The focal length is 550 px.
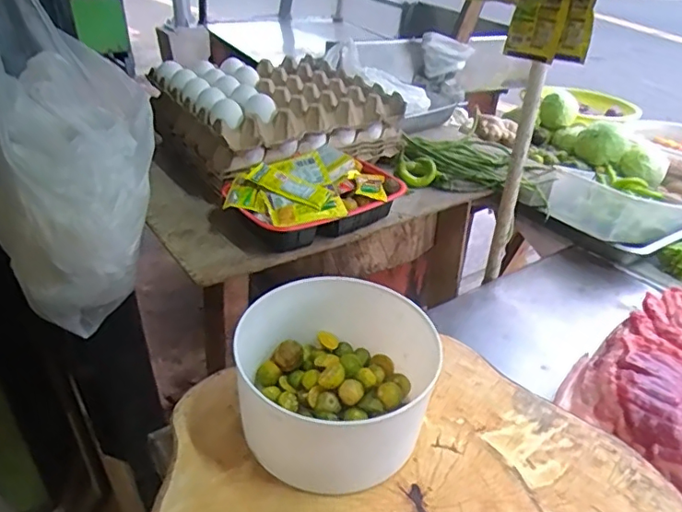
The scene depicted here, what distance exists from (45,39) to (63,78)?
4.9 cm

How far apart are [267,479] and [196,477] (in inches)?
2.24

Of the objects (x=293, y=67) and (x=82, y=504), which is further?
(x=82, y=504)

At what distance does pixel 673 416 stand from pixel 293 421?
16.34 inches

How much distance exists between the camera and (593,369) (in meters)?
0.647

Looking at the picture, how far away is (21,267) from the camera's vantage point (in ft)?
2.079

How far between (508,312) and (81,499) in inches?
38.18

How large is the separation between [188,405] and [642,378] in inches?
19.41

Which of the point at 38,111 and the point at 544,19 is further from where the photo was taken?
the point at 544,19

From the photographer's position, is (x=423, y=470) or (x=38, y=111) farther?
(x=38, y=111)

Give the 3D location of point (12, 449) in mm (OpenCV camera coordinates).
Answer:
(-669, 395, 1111)

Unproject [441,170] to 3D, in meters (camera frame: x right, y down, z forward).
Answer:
(0.149, -0.126, 0.808)

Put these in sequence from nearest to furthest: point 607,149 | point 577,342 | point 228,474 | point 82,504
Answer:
point 228,474 < point 577,342 < point 607,149 < point 82,504

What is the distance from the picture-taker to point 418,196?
76.7 centimetres

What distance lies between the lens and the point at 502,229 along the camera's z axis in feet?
2.703

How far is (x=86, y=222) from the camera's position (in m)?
0.570

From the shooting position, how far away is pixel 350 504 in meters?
0.430

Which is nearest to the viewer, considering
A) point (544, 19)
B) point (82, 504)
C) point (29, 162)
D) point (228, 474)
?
point (228, 474)

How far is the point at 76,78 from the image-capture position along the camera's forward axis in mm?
671

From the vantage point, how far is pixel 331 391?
18.92 inches

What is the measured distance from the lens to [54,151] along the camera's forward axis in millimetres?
581

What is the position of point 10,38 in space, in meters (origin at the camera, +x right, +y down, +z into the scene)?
(-0.385, -0.254, 0.636)

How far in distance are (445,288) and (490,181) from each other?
8.15 inches
